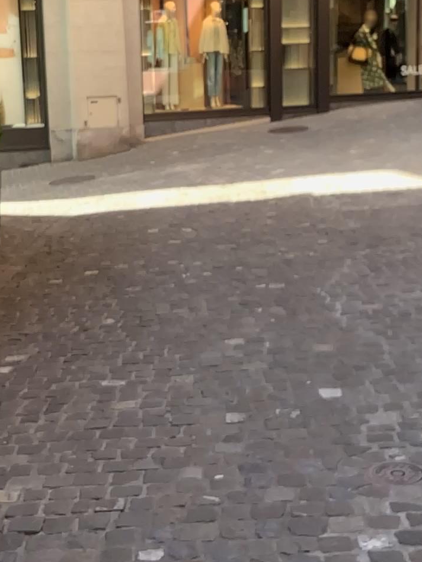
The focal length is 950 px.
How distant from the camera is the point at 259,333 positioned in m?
4.65

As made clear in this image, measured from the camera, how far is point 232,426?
3521 millimetres

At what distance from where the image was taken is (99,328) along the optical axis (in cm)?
497

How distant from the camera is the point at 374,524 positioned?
8.95ft

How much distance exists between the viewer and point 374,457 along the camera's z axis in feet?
10.3

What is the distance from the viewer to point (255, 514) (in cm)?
283

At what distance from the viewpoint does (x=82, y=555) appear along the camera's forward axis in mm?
2664

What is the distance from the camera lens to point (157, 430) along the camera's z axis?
11.6 ft

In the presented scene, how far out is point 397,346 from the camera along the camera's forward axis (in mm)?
4273
